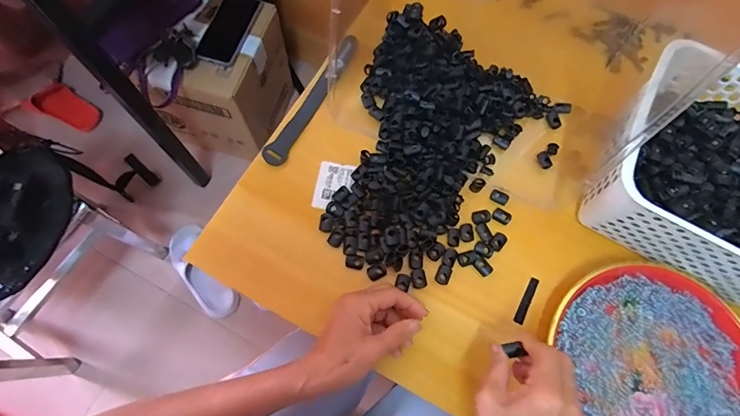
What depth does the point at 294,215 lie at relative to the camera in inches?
18.86

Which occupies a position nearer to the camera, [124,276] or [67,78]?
[124,276]

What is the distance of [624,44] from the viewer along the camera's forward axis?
0.55 metres

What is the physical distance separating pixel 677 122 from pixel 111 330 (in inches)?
41.87

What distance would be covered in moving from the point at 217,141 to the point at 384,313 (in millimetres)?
739

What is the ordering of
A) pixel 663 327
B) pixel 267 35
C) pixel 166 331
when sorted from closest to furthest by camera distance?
pixel 663 327 → pixel 267 35 → pixel 166 331

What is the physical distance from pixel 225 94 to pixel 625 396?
2.474 feet

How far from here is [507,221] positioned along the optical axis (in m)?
0.46

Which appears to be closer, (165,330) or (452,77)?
(452,77)

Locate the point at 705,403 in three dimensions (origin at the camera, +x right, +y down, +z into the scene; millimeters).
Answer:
(336, 196, 402)

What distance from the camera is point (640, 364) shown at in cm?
41.8

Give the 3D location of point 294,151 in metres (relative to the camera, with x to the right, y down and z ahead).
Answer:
(-0.090, -0.068, 0.479)

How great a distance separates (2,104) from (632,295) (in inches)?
56.05

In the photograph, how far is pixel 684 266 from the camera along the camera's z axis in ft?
1.37

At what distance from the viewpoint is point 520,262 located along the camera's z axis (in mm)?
449

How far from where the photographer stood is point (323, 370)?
13.64 inches

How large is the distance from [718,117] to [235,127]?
813 millimetres

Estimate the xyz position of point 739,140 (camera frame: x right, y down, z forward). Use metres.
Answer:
(0.387, -0.071, 0.422)

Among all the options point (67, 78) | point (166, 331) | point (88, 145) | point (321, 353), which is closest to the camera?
point (321, 353)

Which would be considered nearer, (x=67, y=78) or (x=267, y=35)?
(x=267, y=35)

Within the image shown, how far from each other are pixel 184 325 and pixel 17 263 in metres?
0.37

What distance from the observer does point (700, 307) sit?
1.402 ft

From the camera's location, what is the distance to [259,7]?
819 millimetres
